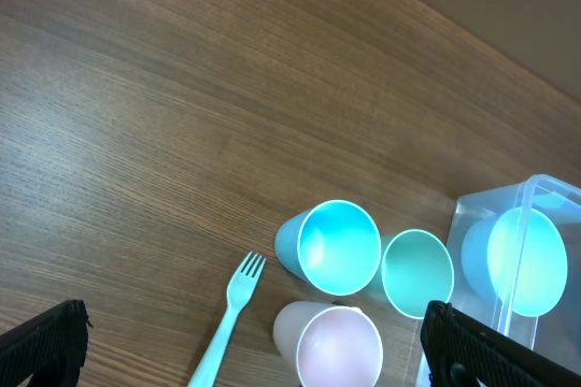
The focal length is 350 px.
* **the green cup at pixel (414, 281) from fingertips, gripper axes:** right by 15.1 centimetres, down by 14.9 centimetres, forward by 19.2 centimetres
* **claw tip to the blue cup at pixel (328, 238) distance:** 26.7 centimetres
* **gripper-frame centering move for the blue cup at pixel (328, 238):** right by 7.2 centimetres, down by 12.2 centimetres
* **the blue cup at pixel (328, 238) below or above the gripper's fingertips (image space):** above
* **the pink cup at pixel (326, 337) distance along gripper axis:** 13.9 centimetres
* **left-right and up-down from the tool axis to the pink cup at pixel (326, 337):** right by 5.9 centimetres, down by 16.4 centimetres
